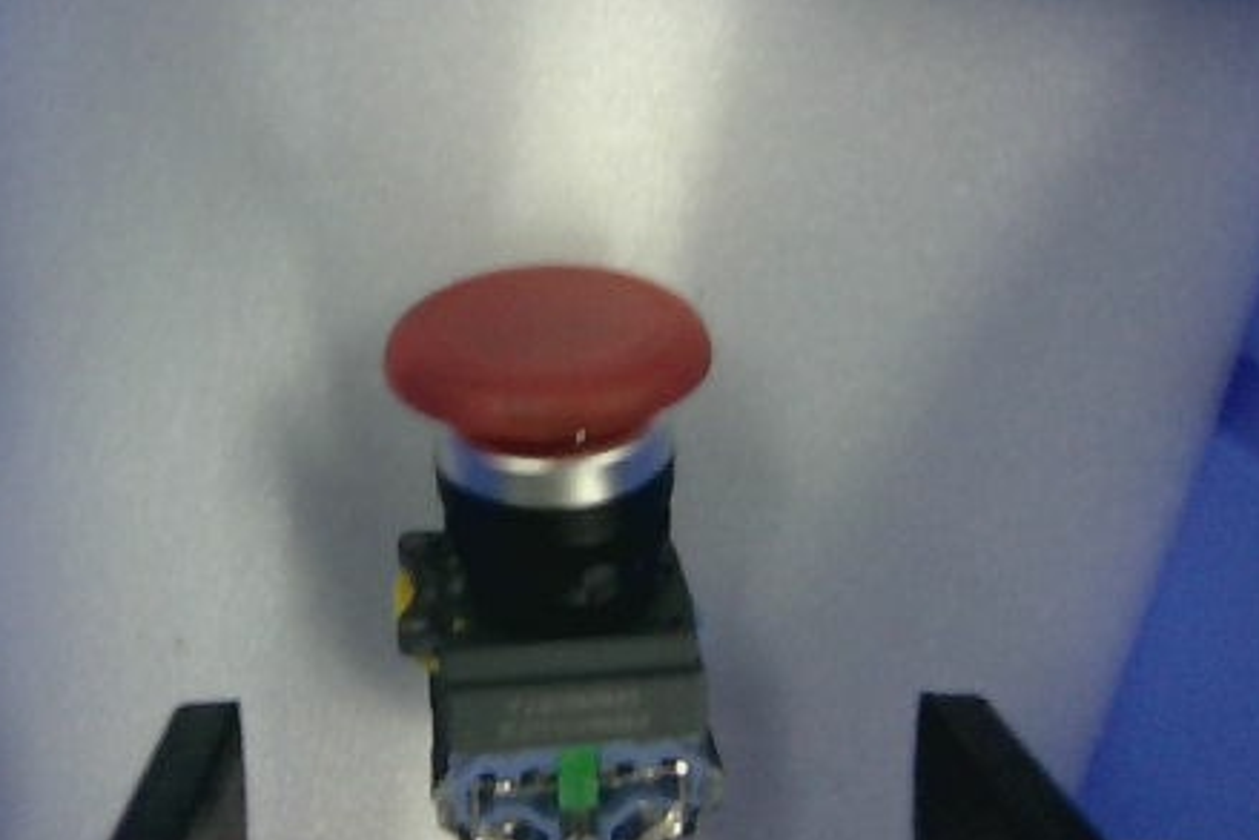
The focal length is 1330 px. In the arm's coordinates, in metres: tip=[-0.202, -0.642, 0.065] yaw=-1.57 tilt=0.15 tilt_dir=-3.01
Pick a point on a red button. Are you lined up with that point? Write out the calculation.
Red button: pixel (537, 359)
Where the gripper would land: (571, 733)
Offset right in the picture ≈ -0.003 m
Offset up in the picture ≈ 0.046 m
Picture right, in the arm's axes = (cos(yaw), sin(yaw)) = (cos(-1.57), sin(-1.57)) = (0.001, -1.000)
Picture up, in the arm's axes = (-sin(yaw), cos(yaw)) = (1.000, 0.001)
Move = offset right * picture right + offset up * picture up = -0.003 * (0.001, -1.000) + 0.046 * (1.000, 0.001) = (0.046, 0.003) m
New position = tip + move = (-0.202, -0.642) + (0.046, 0.003) = (-0.156, -0.639) m
Length of the move = sqrt(0.046^2 + 0.003^2) = 0.046 m
Lined up (within 0.02 m)? 0.046 >= 0.02, so no
